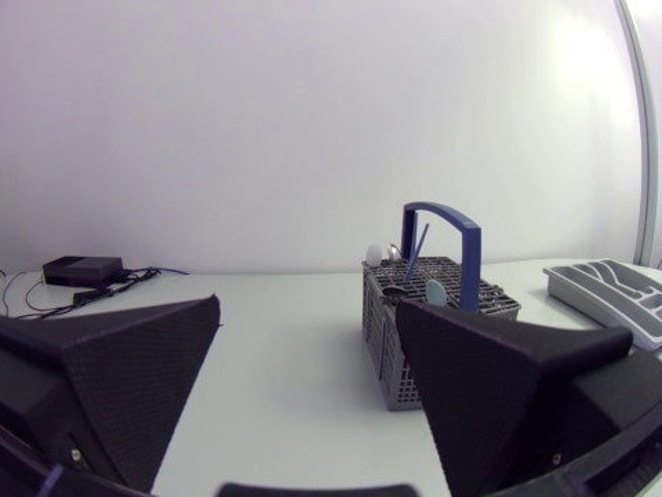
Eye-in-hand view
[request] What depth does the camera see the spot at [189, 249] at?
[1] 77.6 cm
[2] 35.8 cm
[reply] 1
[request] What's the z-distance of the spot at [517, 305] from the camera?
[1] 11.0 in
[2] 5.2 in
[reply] 1
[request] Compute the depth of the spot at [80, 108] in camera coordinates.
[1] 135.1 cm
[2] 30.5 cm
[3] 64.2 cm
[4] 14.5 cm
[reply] 3
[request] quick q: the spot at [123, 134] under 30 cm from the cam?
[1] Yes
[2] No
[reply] 2
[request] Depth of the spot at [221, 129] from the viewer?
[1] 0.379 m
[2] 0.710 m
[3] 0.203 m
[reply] 2
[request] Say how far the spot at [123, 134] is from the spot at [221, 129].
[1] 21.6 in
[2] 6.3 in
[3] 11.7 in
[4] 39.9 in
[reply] 3
